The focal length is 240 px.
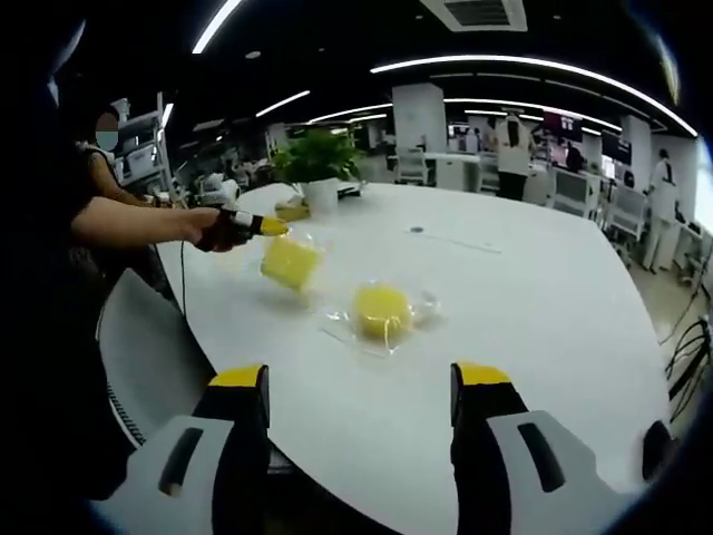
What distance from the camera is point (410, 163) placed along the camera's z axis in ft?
10.833

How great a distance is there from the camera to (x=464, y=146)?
454.9 centimetres

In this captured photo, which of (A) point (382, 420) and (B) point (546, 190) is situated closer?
(A) point (382, 420)

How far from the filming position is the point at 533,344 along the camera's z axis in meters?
0.258

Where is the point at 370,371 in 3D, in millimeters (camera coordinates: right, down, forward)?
(15, 137, 276)

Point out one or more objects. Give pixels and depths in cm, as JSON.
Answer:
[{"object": "round white table", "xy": [535, 291], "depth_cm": 35.5}, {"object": "potted plant", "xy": [319, 166], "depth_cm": 81.0}]

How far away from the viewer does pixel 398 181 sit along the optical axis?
11.611 ft

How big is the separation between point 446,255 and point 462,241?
0.095 m

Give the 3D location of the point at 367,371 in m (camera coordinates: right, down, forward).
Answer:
(0.011, 0.137, 0.277)

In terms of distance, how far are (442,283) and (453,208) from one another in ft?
1.614

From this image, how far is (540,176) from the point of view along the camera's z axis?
2083mm

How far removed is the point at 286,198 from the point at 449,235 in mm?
954

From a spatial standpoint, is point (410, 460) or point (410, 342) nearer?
point (410, 460)

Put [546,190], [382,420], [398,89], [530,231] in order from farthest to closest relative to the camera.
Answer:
[398,89]
[546,190]
[530,231]
[382,420]

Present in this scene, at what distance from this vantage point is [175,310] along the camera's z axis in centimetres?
40.1

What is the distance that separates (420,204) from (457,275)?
51.5 centimetres

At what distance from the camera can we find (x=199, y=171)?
4353mm

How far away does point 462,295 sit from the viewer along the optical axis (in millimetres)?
384
